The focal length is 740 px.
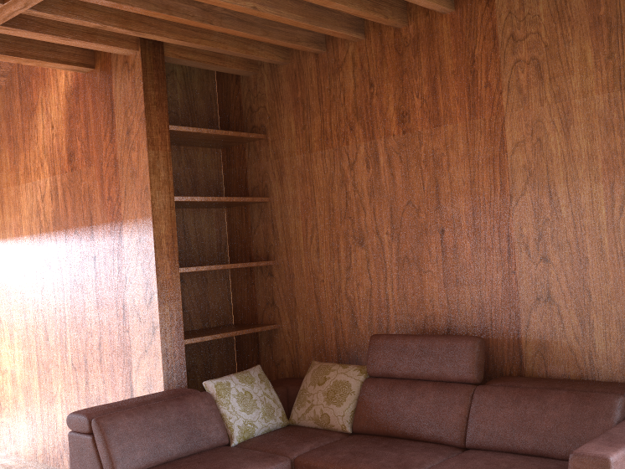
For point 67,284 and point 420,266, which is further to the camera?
point 67,284

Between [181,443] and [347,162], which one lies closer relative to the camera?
[181,443]

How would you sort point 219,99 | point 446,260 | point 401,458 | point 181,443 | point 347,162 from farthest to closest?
point 219,99 → point 347,162 → point 446,260 → point 181,443 → point 401,458

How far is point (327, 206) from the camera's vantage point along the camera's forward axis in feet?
13.6

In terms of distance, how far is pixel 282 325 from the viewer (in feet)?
14.5

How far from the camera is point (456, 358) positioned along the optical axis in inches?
131

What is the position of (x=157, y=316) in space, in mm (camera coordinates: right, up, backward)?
(-789, -418, -3833)

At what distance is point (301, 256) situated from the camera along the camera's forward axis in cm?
429

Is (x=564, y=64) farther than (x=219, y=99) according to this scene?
No

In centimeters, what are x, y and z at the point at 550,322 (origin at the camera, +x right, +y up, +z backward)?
(106, -39, -325)

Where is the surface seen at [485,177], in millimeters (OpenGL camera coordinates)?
(812, 265, -3455)

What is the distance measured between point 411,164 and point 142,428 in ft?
5.87

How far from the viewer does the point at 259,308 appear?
14.9 feet

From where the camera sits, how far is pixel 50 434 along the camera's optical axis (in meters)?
4.64

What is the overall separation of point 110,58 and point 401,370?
2268 mm

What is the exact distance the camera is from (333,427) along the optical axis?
142 inches

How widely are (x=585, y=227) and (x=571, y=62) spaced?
71 cm

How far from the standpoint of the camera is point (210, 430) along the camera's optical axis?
3.49m

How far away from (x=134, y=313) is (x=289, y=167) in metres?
1.20

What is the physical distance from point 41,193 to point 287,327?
1.72 meters

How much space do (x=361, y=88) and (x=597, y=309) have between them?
1679 millimetres

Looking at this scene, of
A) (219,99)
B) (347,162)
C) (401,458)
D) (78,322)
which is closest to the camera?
(401,458)

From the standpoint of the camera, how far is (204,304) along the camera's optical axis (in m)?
4.57
